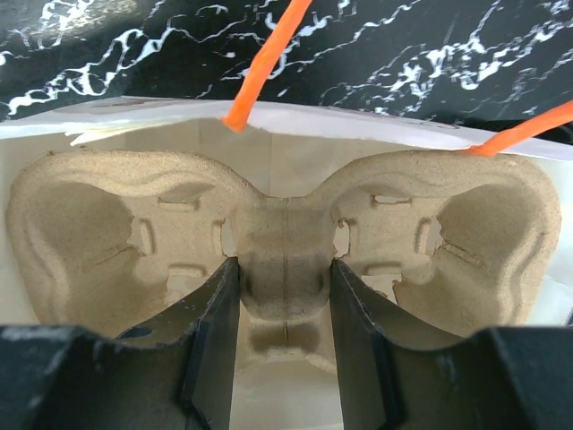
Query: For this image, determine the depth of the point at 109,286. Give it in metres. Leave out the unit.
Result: 0.164
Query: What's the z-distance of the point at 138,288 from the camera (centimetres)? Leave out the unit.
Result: 17.9
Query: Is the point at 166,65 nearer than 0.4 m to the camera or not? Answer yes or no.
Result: Yes.
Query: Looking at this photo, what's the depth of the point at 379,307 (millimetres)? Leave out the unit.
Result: 91
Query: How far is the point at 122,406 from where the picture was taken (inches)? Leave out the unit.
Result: 1.8
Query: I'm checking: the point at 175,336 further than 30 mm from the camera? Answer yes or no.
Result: Yes.
